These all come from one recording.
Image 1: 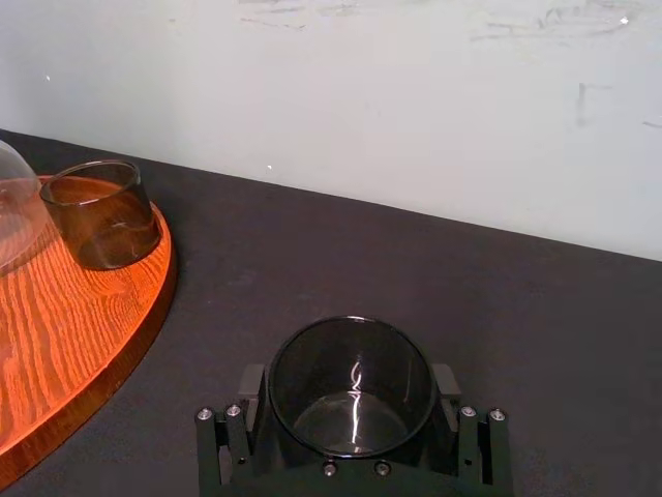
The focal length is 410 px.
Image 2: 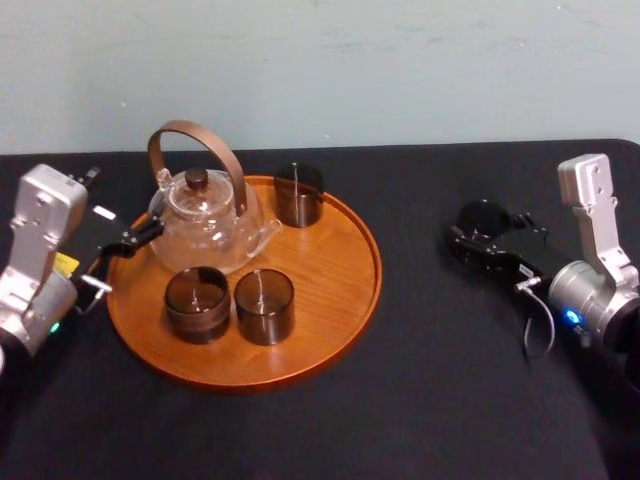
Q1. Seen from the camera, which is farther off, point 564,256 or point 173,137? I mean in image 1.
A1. Point 173,137 is more distant.

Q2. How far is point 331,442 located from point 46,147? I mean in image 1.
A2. About 535 mm apart.

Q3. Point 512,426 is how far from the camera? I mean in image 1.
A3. Approximately 201 mm.

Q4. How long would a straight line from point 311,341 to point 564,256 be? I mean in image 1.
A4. That's roughly 223 mm.

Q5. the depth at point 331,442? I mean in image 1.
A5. The camera is 184 mm from point 331,442.

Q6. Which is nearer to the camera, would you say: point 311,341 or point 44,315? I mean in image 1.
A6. Going with point 311,341.

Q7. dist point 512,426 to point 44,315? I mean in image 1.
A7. roughly 293 mm

